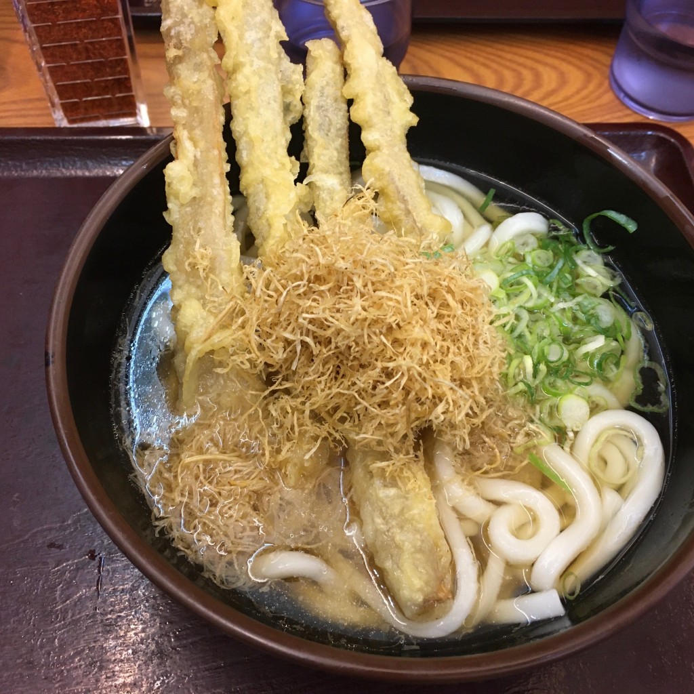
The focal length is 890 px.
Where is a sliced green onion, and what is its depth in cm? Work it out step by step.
Position in the image: (609, 215)
Endpoints: (583, 238), (630, 217)
Span in the image = √((630 - 583)² + (238 - 217)²) = 51 px
Real span ≈ 1.8 cm
Depth = focal length · real span / span in the image = 890 · 1.8 / 51 = 31.4 cm
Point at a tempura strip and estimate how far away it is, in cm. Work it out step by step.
Position in the image: (325, 127)
Endpoints: (322, 38), (329, 215)
Span in the image = √((329 - 322)² + (215 - 38)²) = 177 px
Real span ≈ 6.0 cm
Depth = focal length · real span / span in the image = 890 · 6.0 / 177 = 30.2 cm
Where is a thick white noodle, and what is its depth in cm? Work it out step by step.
Position in the image: (369, 590)
Endpoints: (249, 570), (478, 586)
Span in the image = √((478 - 249)² + (586 - 570)²) = 230 px
Real span ≈ 7.0 cm
Depth = focal length · real span / span in the image = 890 · 7.0 / 230 = 27.1 cm
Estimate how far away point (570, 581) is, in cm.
27.2
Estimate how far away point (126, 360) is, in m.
0.307
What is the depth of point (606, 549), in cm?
27.6
